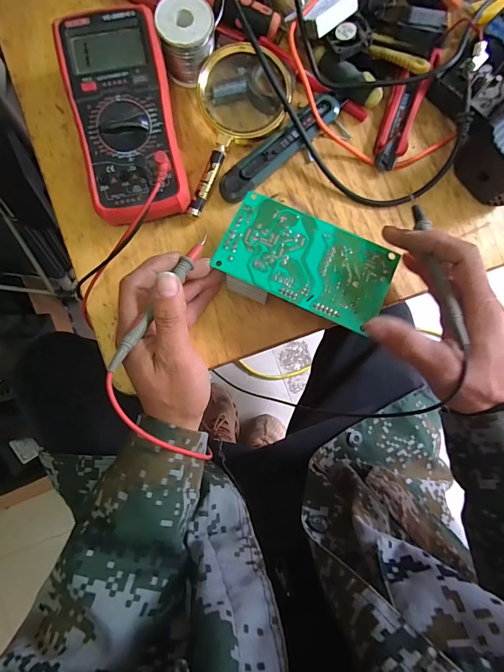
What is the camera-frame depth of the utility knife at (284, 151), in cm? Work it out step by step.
Edge pixels: (221, 198), (337, 99)
True size across the view ≈ 15.4 cm
Size in pixels = √((337 − 221)² + (198 − 99)²) = 153 px
Focal length ≈ 360 px
Depth = focal length × true size ÷ size in pixels = 360 × 15.4 ÷ 153 = 36.2 cm
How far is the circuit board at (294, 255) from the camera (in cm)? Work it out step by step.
Edge pixels: (228, 227), (386, 297)
True size across the view ≈ 15.9 cm
Size in pixels = √((386 − 228)² + (297 − 227)²) = 173 px
Depth = focal length × true size ÷ size in pixels = 360 × 15.9 ÷ 173 = 33.1 cm
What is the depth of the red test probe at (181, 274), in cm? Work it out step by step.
Edge pixels: (205, 237), (110, 372)
True size across the view ≈ 12.9 cm
Size in pixels = √((205 − 110)² + (372 − 237)²) = 165 px
Depth = focal length × true size ÷ size in pixels = 360 × 12.9 ÷ 165 = 28.1 cm
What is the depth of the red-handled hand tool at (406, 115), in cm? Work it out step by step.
Edge pixels: (435, 48), (391, 169)
True size across the view ≈ 13.2 cm
Size in pixels = √((435 − 391)² + (169 − 48)²) = 129 px
Depth = focal length × true size ÷ size in pixels = 360 × 13.2 ÷ 129 = 36.8 cm
